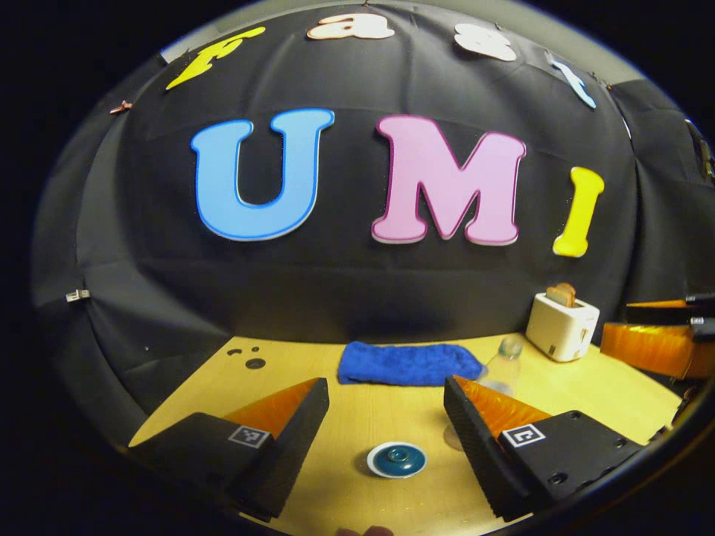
The point at [281, 288] sits 56 cm from the camera.
The distance from the camera to the point at [200, 331] comes out to 63 cm.
The depth of the point at [265, 251] is 51 cm.
Relative to the camera, the point at [436, 262] sits at a depth of 52 cm.
Out of the point at [526, 427] and the point at [443, 258], the one further from the camera is the point at [443, 258].
The camera sees the point at [389, 334] at a depth of 61 cm.
The direct distance between the point at [265, 251] and the point at [200, 331] works out to 42 cm.
